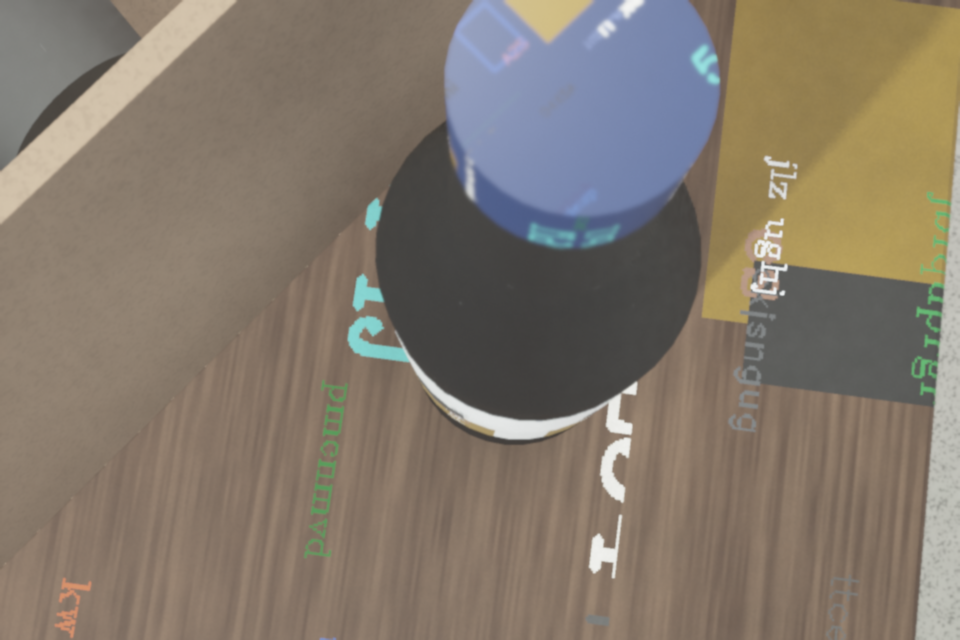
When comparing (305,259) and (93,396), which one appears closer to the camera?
(93,396)

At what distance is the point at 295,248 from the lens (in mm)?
340

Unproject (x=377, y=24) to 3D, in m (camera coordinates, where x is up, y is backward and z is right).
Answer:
(0.062, -0.257, -0.021)

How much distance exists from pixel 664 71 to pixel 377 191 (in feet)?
0.768

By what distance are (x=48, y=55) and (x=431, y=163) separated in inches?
5.88

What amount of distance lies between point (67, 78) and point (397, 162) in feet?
0.308

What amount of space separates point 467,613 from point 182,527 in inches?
3.37

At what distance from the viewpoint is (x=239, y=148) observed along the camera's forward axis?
0.249 m

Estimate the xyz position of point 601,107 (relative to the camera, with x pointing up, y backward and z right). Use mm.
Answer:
(23, -134, 13)

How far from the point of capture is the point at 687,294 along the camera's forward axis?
0.719 feet

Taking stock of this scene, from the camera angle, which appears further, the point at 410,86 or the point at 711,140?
the point at 711,140

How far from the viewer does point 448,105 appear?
13.4 cm

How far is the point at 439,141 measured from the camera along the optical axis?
0.210 metres

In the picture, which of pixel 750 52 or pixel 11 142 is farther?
pixel 750 52

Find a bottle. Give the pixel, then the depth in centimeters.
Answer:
(550, 211), 13.2 centimeters

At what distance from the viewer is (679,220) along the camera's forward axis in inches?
8.12

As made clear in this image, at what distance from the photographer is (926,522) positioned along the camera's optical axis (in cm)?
101.8

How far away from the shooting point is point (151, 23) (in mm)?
372
